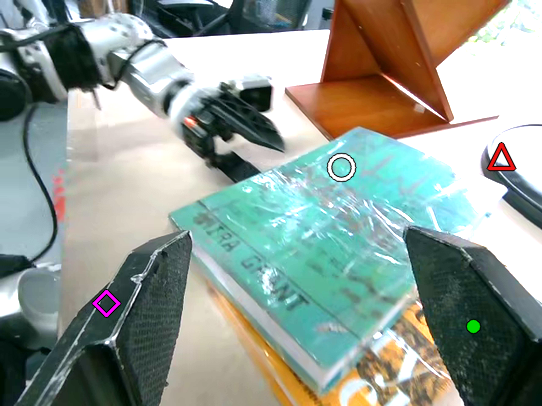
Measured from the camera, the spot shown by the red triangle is 38.2 centimetres away.
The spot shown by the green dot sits 6.9 centimetres from the camera.
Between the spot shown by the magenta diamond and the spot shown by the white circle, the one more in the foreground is the spot shown by the magenta diamond.
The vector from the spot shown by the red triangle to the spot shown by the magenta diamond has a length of 44.5 centimetres.
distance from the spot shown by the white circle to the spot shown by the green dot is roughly 22.9 centimetres
